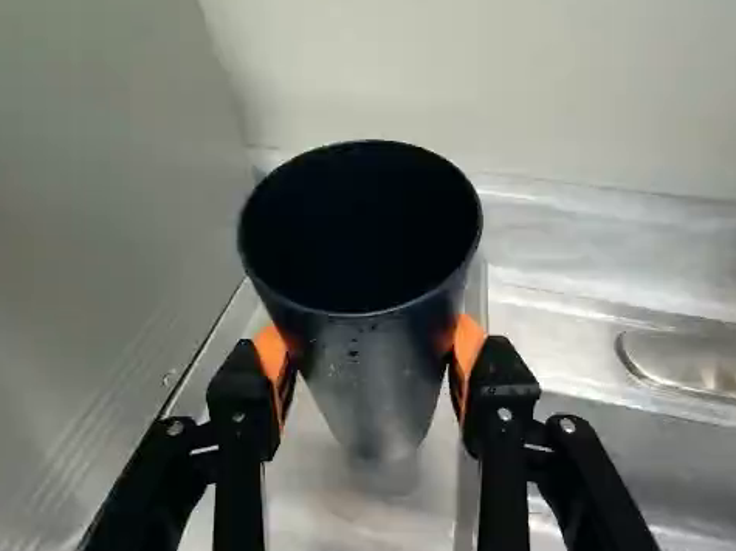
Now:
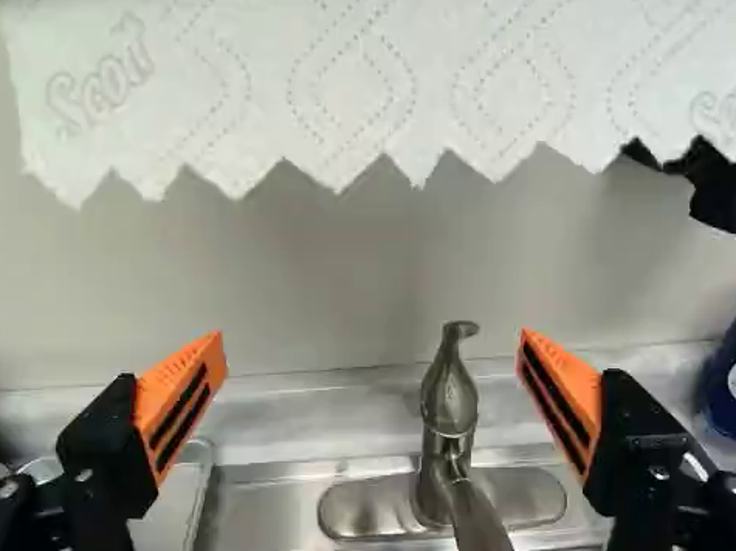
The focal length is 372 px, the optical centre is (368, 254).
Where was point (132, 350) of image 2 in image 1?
[430, 118]
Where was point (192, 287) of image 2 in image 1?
[568, 20]
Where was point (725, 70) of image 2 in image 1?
out of view
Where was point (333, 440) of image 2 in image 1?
[621, 285]
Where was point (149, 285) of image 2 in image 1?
[511, 9]
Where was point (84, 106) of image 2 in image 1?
out of view
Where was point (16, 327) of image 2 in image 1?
[313, 61]
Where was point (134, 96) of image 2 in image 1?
out of view
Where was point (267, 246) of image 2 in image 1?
out of view
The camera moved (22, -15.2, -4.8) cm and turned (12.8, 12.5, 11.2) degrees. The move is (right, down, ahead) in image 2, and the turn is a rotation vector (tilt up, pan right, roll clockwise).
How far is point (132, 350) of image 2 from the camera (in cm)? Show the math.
Same point in image 1: (430, 118)
Lens distortion: small
Without the rotation = (430, 118) rotated by (-12.8, -12.5, -11.2) degrees = (329, 206)
Shift in x = 329 - 132 = 197 px
Pixels from centre = 329 - 368 = -39 px
Depth = (focal length * move right - pixels from centre * move ahead) / shift = (372 * 22 - (-39) * (-4.8)) / 197 = (8184 - 187.2) / 197 = 7996.8 / 197 = 40.6 cm
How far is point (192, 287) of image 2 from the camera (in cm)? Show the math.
Same point in image 1: (568, 20)
Lens distortion: small
Without the rotation = (568, 20) rotated by (-12.8, -12.5, -11.2) degrees = (426, 114)
Shift in x = 426 - 192 = 234 px
Pixels from centre = 426 - 368 = 58 px
Depth = (focal length * move right - pixels from centre * move ahead) / shift = (372 * 22 - 58 * (-4.8)) / 234 = (8184 - (-278.4)) / 234 = 8462.4 / 234 = 36.2 cm
